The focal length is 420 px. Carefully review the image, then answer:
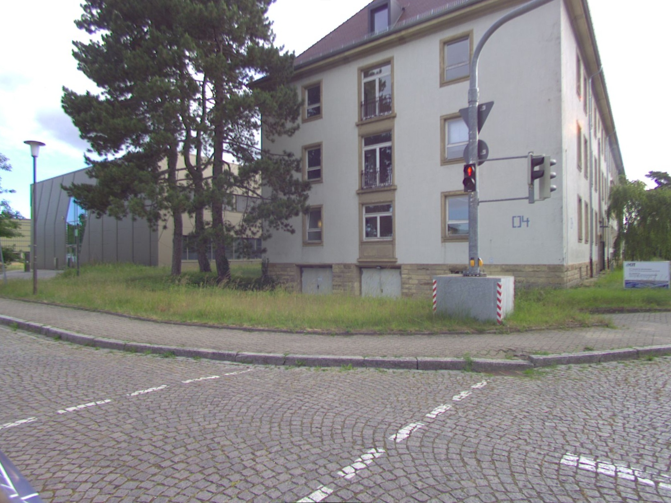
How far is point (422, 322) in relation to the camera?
27.9 ft

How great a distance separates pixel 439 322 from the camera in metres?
8.52

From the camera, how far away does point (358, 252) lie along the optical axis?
21.9 m

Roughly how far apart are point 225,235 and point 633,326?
48.4 ft

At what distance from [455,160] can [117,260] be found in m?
31.3

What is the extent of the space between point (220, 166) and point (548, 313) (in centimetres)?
1425

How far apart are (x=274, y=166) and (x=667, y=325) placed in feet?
48.3

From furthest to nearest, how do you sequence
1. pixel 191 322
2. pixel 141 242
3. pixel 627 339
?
pixel 141 242, pixel 191 322, pixel 627 339

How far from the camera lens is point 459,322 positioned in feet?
27.8

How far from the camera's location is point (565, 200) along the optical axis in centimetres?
1668

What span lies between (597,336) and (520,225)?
1035cm

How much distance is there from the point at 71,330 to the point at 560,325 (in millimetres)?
9973

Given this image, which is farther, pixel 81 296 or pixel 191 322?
pixel 81 296

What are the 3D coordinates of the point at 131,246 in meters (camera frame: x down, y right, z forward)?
(-0.44, -17.47, 35.55)

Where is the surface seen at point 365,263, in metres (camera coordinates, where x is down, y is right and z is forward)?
(0.57, 1.56, 21.66)

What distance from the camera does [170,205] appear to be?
16837 mm

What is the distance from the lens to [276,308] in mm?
9152

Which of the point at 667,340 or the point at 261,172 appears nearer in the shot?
the point at 667,340

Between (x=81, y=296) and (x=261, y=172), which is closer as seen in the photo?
(x=81, y=296)

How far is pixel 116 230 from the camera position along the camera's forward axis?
37.1 meters

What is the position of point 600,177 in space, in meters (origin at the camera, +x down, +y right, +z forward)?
(-5.25, 19.26, 30.80)

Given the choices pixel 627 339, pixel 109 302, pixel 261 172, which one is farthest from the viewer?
pixel 261 172

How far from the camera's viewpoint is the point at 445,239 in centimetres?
1913
